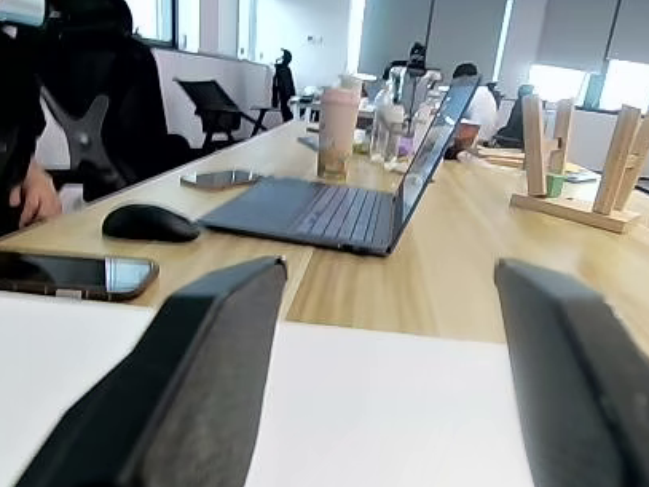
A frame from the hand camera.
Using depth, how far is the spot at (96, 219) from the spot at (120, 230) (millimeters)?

61 millimeters

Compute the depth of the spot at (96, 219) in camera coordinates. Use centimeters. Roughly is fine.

55 centimeters

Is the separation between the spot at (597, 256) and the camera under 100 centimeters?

yes

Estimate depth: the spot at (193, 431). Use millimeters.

65 millimeters

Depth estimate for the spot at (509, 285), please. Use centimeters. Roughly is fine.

9 centimeters

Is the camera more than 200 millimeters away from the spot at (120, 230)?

yes

